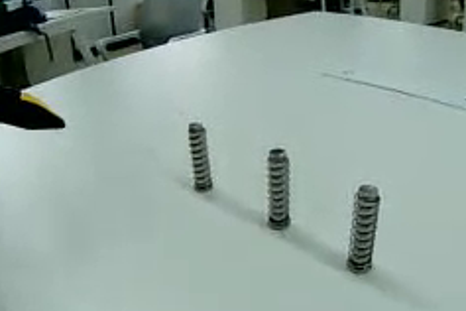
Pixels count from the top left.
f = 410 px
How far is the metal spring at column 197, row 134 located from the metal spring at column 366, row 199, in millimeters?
156 mm
